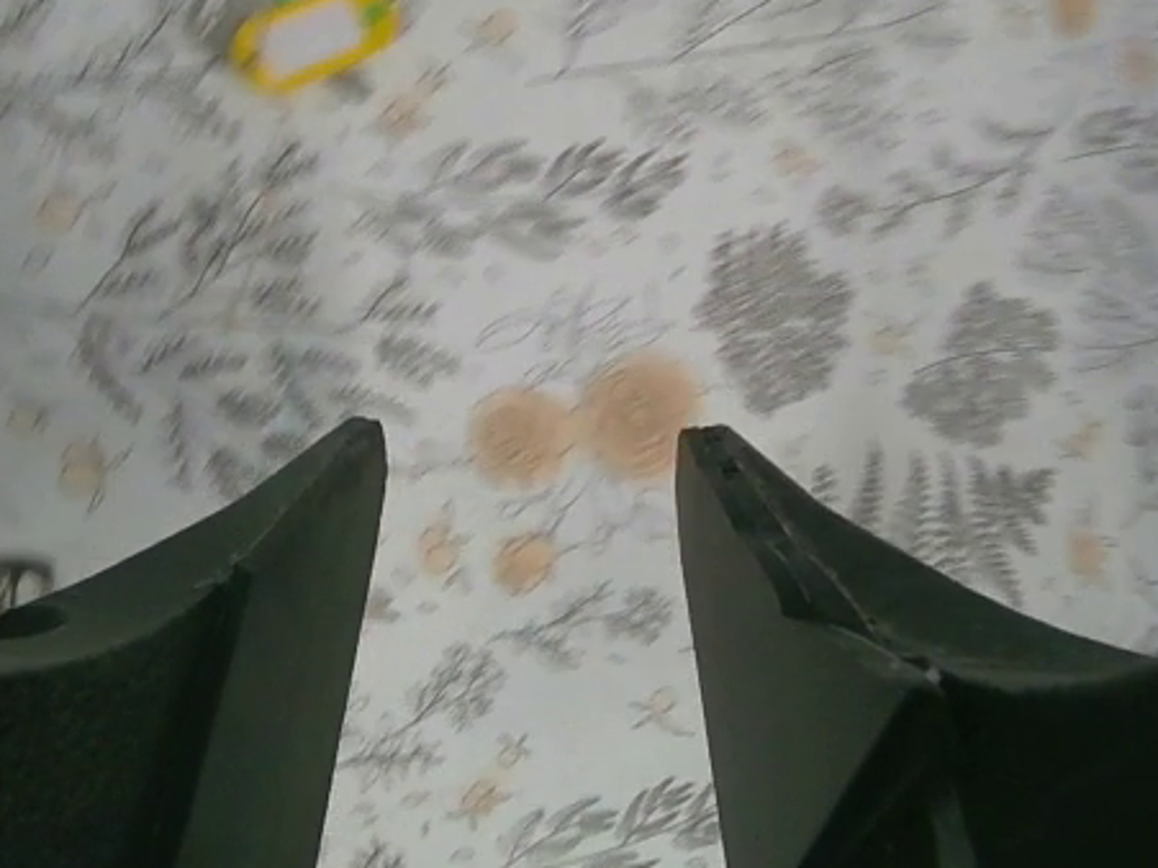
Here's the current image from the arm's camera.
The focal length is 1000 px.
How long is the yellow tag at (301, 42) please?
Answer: 4.7 centimeters
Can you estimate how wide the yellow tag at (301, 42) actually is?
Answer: 2.2 centimeters
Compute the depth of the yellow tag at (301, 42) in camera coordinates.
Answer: 27.7 centimeters
